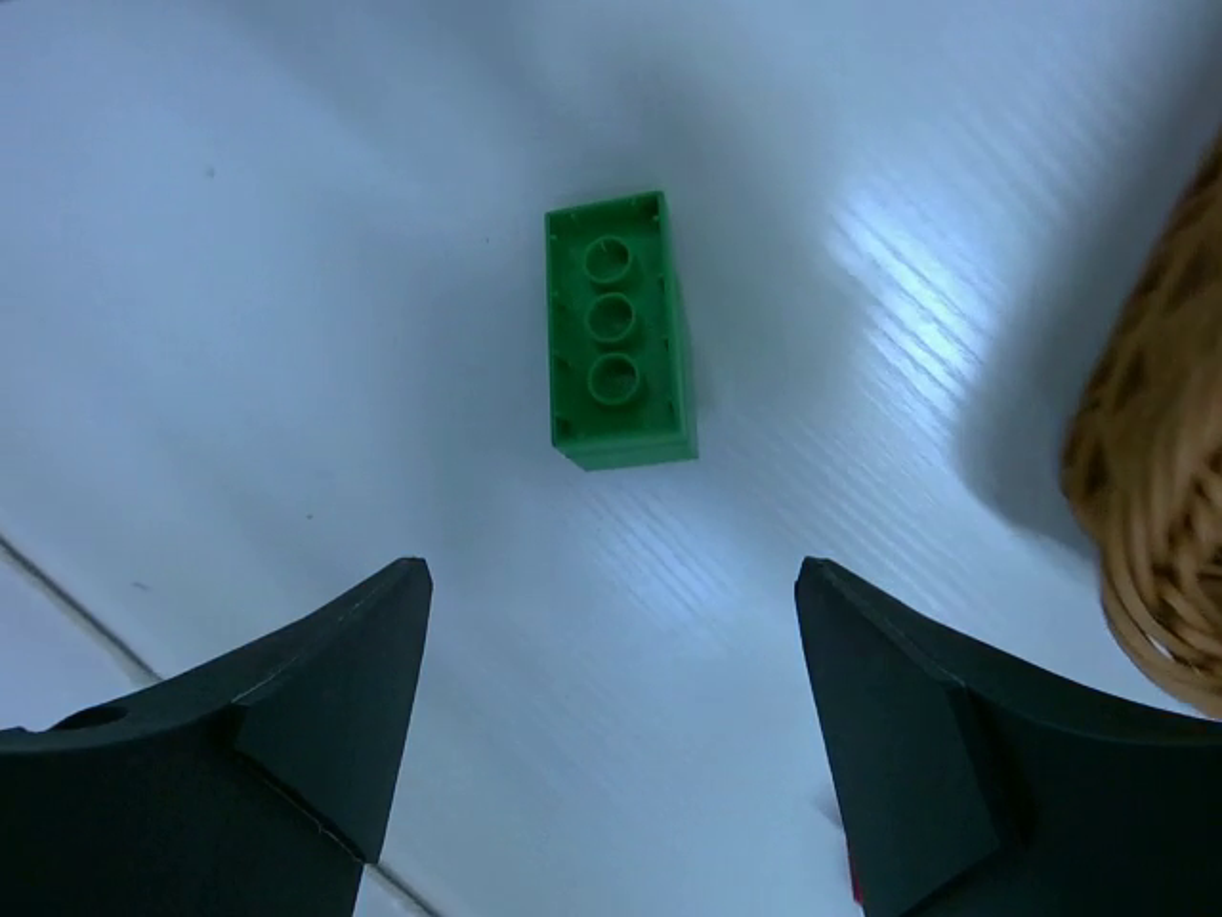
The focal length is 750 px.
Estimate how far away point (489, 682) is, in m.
0.253
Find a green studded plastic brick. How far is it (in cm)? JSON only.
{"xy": [617, 333], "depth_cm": 18.5}
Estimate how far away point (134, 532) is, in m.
0.261
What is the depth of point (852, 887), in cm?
25.3
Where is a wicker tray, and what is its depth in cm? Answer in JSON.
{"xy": [1142, 449], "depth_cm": 14.5}
